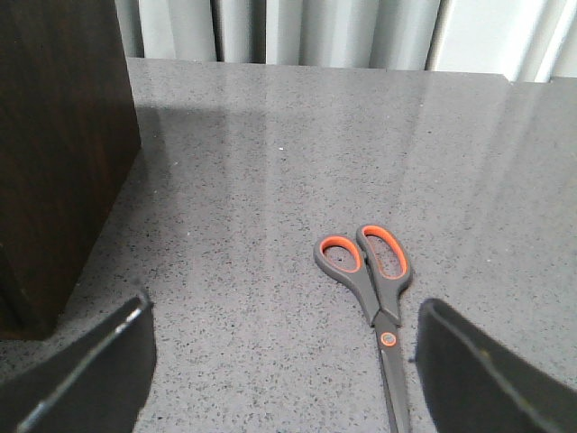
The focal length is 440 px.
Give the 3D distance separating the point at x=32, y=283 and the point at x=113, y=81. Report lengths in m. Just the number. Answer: 0.199
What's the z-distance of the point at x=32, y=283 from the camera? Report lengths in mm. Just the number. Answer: 279
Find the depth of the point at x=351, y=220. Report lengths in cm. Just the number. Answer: 41.6
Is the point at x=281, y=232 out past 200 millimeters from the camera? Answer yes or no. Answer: yes
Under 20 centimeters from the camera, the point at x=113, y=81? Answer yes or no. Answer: no
